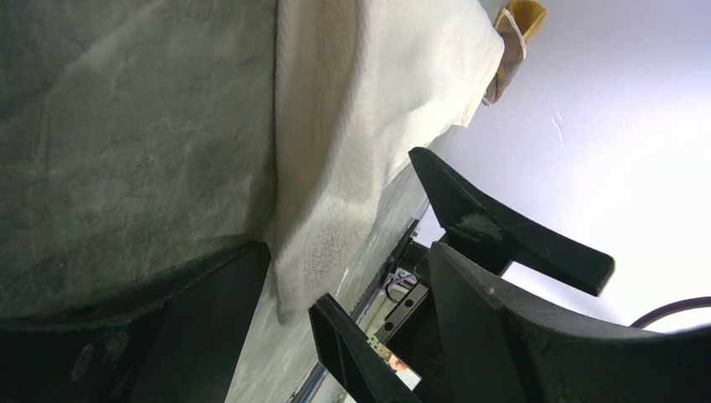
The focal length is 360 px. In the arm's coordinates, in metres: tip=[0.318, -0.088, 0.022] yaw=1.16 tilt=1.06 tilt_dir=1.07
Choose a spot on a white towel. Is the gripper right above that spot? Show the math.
White towel: at (388, 62)
Going straight down, the gripper lands at: (333, 242)
Offset right in the image ≈ 0.087 m
Offset up in the image ≈ 0.027 m
Image right, in the arm's axes = (cos(yaw), sin(yaw)) = (cos(1.16), sin(1.16)) = (0.399, 0.917)
Image up, in the arm's axes = (-sin(yaw), cos(yaw)) = (-0.917, 0.399)
Move = offset right × image right + offset up × image up = 0.087 × (0.399, 0.917) + 0.027 × (-0.917, 0.399) = (0.010, 0.091) m
Goal = tip + move = (0.318, -0.088) + (0.010, 0.091) = (0.328, 0.003) m
Length of the move = √(0.010² + 0.091²) = 0.092 m
Lined up (within 0.02 m)? 0.092 ≥ 0.02, so no
